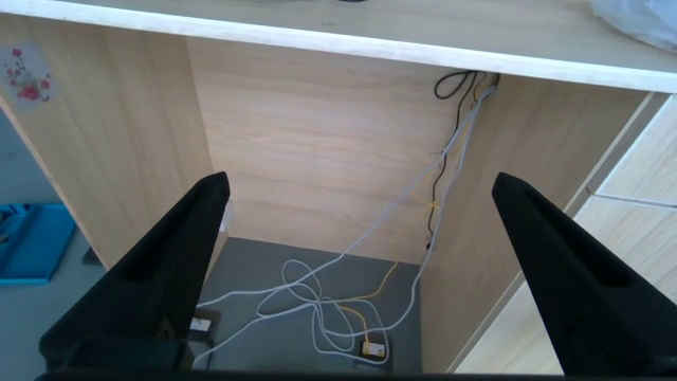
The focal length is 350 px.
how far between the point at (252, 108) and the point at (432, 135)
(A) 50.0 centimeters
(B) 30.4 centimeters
A
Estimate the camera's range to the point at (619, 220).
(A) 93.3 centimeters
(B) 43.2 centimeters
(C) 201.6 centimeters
B
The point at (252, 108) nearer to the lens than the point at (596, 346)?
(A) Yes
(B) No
B
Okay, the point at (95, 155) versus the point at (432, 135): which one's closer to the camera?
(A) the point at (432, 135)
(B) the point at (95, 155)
B
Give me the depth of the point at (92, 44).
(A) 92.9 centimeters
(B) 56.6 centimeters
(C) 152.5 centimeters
B
